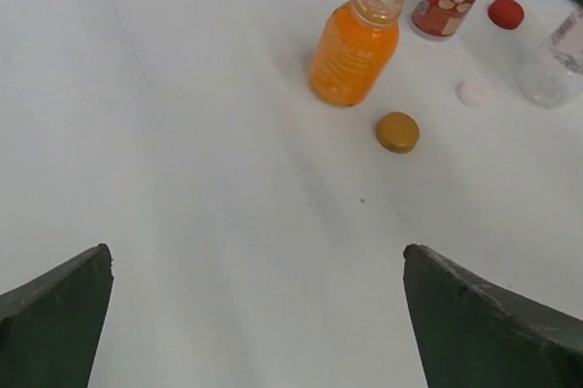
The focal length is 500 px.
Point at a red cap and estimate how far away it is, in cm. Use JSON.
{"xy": [506, 13], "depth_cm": 57.0}
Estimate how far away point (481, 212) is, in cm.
45.3
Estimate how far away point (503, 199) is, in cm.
46.3
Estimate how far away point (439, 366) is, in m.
0.12
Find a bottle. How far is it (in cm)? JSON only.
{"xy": [439, 14], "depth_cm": 51.0}
